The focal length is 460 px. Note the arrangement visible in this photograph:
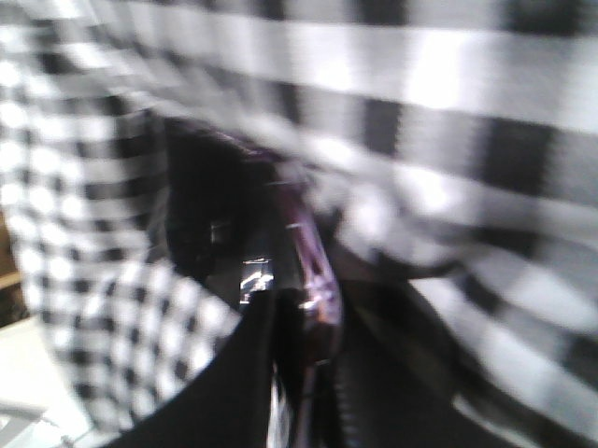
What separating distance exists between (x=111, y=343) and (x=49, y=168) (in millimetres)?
89

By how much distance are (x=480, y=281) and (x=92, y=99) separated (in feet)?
0.58

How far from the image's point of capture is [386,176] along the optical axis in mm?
96

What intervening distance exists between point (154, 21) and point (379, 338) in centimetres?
10.5

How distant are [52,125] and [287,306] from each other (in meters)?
0.16

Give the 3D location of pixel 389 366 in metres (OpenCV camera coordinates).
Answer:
(0.016, 0.028, 0.082)

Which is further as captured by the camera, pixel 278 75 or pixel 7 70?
pixel 7 70

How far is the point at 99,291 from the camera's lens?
230 mm

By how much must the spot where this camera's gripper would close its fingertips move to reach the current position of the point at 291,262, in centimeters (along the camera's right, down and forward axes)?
(-0.2, -1.6, 0.4)

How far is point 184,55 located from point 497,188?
3.59 inches

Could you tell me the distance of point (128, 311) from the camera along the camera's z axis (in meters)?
0.22

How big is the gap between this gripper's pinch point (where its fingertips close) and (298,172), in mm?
42

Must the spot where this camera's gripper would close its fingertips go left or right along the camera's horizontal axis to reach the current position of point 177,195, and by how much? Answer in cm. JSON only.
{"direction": "left", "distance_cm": 4.7}

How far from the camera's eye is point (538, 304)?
0.268ft

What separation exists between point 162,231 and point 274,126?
102mm

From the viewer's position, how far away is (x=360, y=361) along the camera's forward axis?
8.4cm

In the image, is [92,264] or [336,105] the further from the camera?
[92,264]

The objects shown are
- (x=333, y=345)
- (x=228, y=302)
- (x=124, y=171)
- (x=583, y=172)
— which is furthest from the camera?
(x=124, y=171)

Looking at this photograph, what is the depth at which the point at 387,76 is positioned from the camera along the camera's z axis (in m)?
0.08

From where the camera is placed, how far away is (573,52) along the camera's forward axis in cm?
6.0

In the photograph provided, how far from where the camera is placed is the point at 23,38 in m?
0.21

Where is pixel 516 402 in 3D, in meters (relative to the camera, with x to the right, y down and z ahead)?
(0.043, 0.039, 0.093)

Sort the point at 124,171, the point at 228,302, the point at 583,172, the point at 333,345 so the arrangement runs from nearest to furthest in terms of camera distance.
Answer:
the point at 583,172
the point at 333,345
the point at 228,302
the point at 124,171

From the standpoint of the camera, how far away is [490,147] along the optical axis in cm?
7.5

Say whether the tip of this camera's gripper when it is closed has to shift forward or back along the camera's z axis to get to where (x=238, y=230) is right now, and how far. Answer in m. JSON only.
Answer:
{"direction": "forward", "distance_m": 0.034}

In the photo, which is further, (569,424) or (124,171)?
(124,171)

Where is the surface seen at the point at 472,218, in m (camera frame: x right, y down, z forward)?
(0.031, 0.002, 0.084)
